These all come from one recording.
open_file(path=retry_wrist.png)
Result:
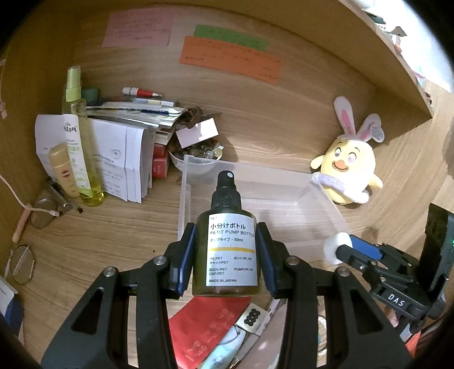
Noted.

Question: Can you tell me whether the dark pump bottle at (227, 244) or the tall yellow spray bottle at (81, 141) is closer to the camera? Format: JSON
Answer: {"value": "dark pump bottle"}

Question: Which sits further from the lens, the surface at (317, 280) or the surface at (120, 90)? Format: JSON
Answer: {"value": "surface at (120, 90)"}

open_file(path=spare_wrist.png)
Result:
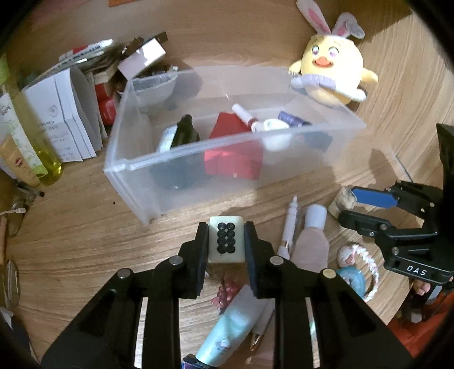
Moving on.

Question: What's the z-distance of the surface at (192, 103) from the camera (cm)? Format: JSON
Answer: {"value_cm": 23.0}

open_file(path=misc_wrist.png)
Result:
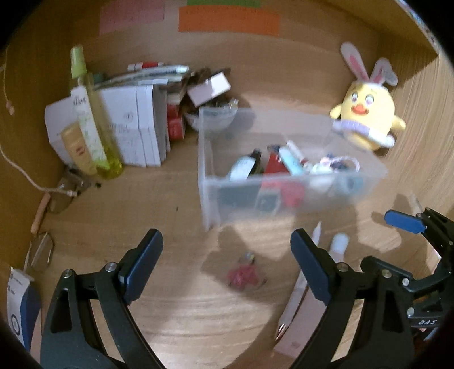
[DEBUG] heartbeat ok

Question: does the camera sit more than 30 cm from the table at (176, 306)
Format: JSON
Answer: {"value": false}

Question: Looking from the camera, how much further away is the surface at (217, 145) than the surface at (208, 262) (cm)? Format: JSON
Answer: {"value_cm": 13.2}

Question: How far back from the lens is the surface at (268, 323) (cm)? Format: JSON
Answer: {"value_cm": 12.0}

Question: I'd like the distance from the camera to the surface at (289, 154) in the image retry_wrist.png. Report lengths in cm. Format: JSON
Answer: {"value_cm": 44.6}

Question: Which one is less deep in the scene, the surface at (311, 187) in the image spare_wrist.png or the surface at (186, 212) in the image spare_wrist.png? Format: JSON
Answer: {"value": "surface at (186, 212) in the image spare_wrist.png"}

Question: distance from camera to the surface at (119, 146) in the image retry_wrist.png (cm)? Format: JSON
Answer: {"value_cm": 20.2}

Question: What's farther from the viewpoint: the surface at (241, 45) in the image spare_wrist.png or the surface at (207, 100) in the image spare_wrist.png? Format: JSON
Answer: {"value": "surface at (241, 45) in the image spare_wrist.png"}

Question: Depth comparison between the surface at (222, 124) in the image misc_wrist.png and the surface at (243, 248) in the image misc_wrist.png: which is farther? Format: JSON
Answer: {"value": "surface at (222, 124) in the image misc_wrist.png"}

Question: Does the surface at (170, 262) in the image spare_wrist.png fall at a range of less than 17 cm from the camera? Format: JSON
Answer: {"value": true}

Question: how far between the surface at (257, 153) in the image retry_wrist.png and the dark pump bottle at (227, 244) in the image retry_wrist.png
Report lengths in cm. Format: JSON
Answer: {"value_cm": 36.9}

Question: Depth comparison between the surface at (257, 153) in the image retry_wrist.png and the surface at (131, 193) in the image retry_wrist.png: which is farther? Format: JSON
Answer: {"value": "surface at (257, 153) in the image retry_wrist.png"}

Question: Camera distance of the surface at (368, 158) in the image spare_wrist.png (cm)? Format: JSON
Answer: {"value_cm": 23.1}

